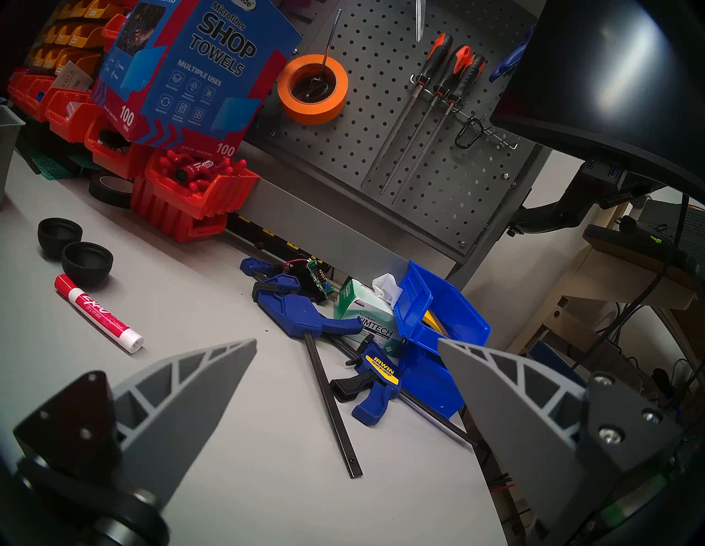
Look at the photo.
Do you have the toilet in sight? No
How far away does the point at [467, 35] sit from the point where this was shot? The depth of the point at [467, 35] is 40.9 cm.
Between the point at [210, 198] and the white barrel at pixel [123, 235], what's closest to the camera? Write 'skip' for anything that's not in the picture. skip
From the tissue box at pixel [365, 316], how far is the point at [337, 175]? Write 'skip' for anything that's not in the picture. The distance separating the tissue box at pixel [365, 316] and the point at [337, 175] is roughly 26.5 cm.
